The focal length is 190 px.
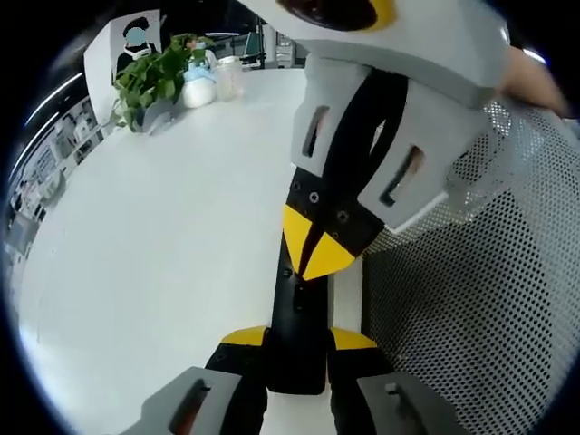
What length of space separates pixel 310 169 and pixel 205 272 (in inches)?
5.41

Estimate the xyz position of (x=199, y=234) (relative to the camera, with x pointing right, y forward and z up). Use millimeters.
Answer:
(-107, 188, -7)

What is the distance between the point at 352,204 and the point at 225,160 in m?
0.238

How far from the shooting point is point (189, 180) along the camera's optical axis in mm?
238

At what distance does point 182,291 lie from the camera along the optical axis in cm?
15.1

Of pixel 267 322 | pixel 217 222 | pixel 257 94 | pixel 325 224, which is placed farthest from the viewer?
pixel 257 94

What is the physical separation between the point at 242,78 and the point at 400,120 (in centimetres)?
62.0

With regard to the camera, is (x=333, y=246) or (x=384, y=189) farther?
(x=333, y=246)

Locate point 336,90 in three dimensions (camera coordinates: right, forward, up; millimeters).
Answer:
(18, 71, 64)

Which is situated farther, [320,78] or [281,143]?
[281,143]

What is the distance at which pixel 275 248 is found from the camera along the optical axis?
0.595 ft

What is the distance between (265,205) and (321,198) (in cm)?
12.0

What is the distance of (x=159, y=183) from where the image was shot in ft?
0.785

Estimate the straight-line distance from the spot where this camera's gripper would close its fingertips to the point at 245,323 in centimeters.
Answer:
5.4

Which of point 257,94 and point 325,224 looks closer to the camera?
point 325,224

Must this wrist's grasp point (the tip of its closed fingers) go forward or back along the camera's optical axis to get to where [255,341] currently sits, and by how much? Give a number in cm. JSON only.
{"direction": "back", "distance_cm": 3.8}

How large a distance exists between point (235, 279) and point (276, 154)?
0.623 feet

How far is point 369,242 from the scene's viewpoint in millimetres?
92

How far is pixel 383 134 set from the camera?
0.073 metres

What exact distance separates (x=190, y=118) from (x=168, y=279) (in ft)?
1.469

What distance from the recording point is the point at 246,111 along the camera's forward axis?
38.0 centimetres

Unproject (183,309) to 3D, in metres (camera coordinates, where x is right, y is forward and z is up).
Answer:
(-0.106, 0.142, -0.075)

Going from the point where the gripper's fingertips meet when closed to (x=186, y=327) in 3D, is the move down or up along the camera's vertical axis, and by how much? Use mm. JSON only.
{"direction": "down", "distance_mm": 38}

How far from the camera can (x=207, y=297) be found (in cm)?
15.1

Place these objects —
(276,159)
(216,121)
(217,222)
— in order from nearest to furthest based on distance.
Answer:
(217,222) → (276,159) → (216,121)

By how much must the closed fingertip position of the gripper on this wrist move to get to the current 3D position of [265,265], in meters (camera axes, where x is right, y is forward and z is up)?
(-0.028, 0.048, 0.016)

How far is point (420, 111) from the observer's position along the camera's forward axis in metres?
0.051
